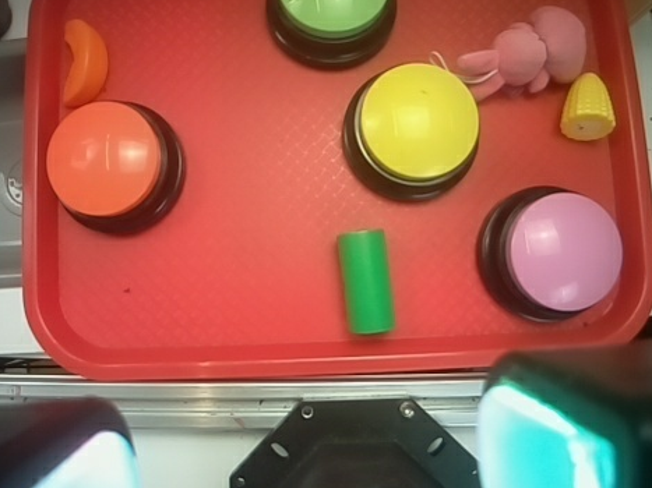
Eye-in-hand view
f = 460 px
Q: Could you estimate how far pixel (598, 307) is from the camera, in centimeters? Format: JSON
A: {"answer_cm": 30.2}
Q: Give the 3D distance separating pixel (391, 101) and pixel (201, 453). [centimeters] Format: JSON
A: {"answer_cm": 24.5}
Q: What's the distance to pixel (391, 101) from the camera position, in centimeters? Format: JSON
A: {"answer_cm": 27.6}
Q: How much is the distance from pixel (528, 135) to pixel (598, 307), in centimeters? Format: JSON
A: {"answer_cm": 12.5}
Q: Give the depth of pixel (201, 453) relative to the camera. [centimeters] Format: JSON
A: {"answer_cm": 27.7}
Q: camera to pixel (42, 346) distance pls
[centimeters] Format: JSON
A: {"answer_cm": 26.9}
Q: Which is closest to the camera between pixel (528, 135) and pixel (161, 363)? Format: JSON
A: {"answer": "pixel (161, 363)"}
